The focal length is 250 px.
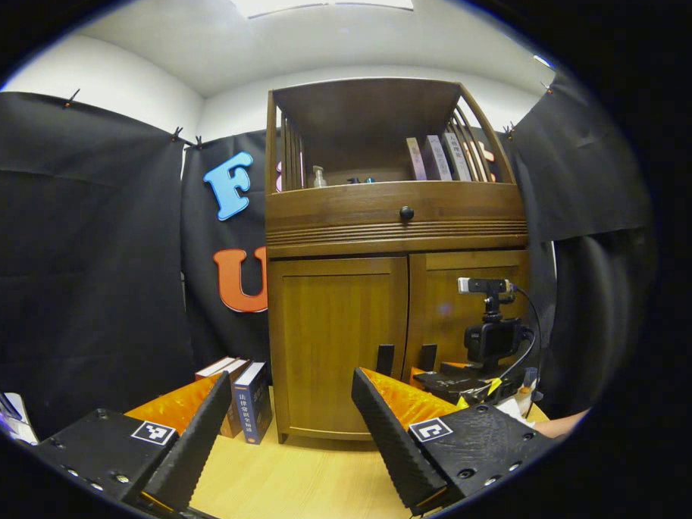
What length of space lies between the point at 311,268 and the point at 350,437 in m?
0.449

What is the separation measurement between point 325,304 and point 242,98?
1811 millimetres

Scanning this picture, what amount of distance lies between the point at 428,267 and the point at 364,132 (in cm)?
59.6

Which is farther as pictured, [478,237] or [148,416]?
[478,237]

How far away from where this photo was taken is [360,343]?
16.45 inches

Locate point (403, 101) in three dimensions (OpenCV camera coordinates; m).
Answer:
(0.197, -0.512, 0.549)

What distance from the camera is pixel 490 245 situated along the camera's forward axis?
0.401 meters

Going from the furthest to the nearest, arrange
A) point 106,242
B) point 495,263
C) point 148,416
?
point 106,242 > point 495,263 > point 148,416

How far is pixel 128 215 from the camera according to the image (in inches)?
23.67

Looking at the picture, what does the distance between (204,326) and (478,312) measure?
99.9cm

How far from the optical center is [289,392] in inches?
16.71

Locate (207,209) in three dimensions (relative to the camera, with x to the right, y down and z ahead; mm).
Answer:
(-594, -257, 911)

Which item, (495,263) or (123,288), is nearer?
(495,263)

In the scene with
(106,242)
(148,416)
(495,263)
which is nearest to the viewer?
(148,416)

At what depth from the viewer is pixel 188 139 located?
3.024ft

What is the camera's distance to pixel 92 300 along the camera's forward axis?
0.440 metres

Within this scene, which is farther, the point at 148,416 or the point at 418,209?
the point at 418,209

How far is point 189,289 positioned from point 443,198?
0.994m

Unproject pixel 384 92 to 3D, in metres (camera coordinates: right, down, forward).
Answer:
(0.138, -0.515, 0.511)

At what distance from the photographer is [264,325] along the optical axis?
0.876 meters

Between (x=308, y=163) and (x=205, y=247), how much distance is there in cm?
57.4

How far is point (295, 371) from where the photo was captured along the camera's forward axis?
0.424m

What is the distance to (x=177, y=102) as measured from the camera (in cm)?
107.0
